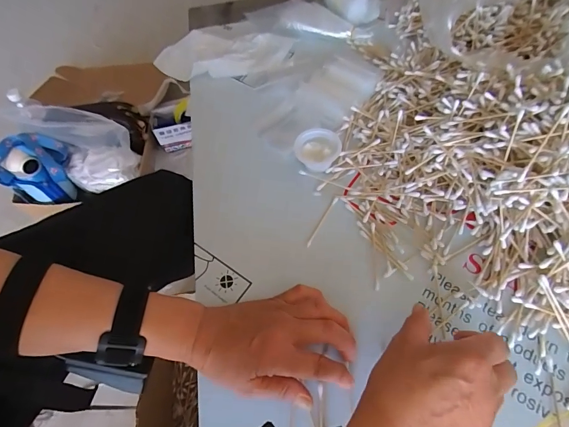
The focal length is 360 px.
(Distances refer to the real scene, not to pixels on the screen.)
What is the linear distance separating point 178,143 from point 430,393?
0.969 m

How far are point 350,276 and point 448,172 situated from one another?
151 mm

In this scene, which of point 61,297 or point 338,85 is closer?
point 61,297

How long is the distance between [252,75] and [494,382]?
455 millimetres

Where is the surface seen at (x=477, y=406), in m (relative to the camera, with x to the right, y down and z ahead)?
(0.132, 0.132, 0.243)

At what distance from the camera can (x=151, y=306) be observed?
319mm

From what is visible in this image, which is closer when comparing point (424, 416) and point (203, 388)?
point (424, 416)

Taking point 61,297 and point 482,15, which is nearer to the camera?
point 61,297

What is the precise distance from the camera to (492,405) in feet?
0.810

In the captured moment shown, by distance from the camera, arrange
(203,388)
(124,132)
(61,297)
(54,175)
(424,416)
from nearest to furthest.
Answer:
1. (424,416)
2. (61,297)
3. (203,388)
4. (124,132)
5. (54,175)

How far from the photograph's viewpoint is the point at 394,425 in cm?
22.9

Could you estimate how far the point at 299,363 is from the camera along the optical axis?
11.66 inches

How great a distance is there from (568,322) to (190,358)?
0.339 metres

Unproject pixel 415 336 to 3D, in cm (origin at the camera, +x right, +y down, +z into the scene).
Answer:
(10.4, 9.7, 28.2)

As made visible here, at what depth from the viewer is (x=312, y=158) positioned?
0.421 metres

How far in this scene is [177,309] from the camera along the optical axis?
326 millimetres

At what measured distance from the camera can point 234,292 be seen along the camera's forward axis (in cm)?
37.6

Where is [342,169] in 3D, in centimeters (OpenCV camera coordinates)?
(6.9, -5.2, 42.4)

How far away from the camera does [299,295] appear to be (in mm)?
339

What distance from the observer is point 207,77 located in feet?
1.713

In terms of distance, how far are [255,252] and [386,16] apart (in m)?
0.412

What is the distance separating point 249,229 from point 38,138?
708 millimetres

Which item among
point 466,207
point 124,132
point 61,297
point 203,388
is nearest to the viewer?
point 61,297
